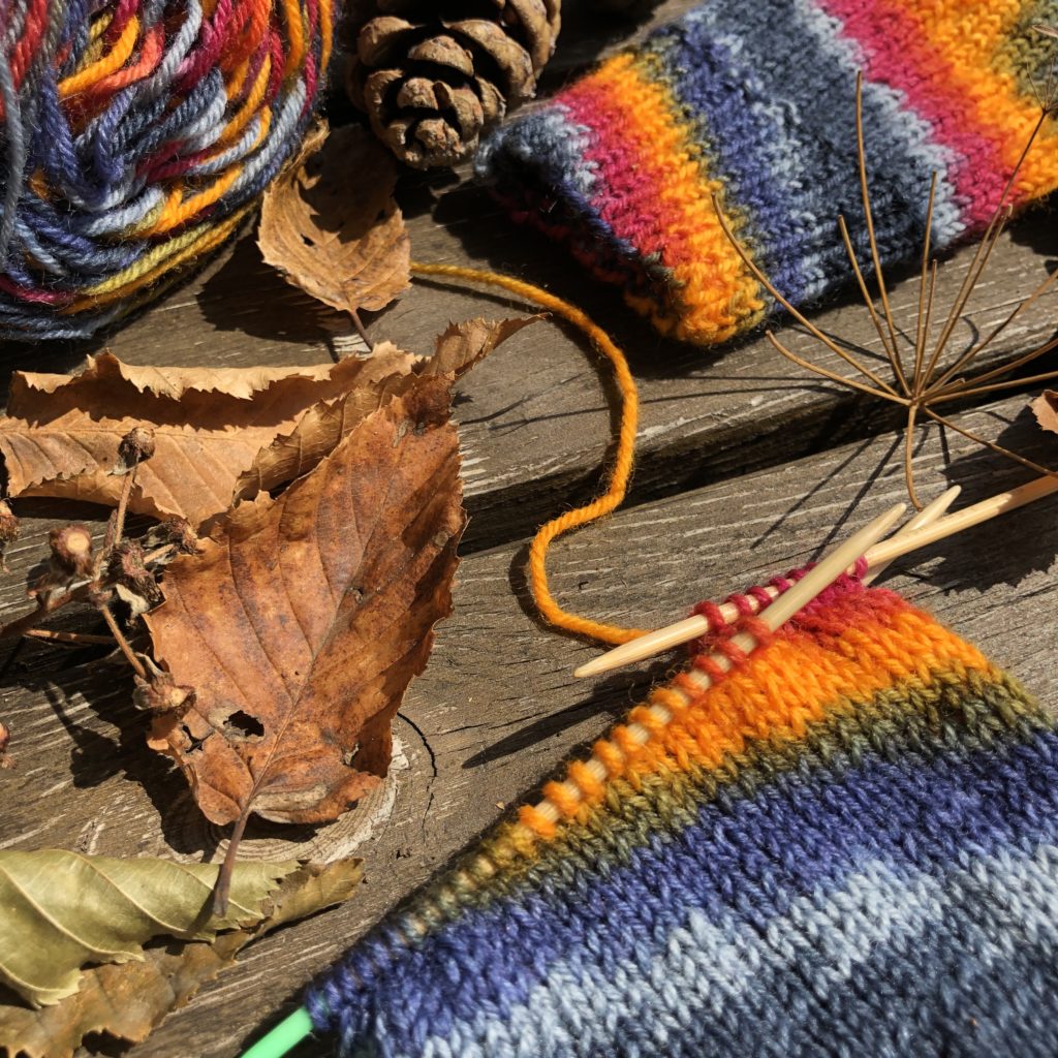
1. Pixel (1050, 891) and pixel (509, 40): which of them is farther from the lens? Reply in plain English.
The farther one is pixel (509, 40).
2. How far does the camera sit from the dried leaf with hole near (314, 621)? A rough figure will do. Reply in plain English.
The depth is 296 millimeters.
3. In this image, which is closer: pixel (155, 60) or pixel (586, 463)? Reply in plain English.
It looks like pixel (155, 60) is nearer.
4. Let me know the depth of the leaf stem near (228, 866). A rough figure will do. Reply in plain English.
Somewhere near 277 millimeters.
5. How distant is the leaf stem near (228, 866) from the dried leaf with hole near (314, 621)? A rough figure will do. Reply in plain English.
roughly 47 millimeters
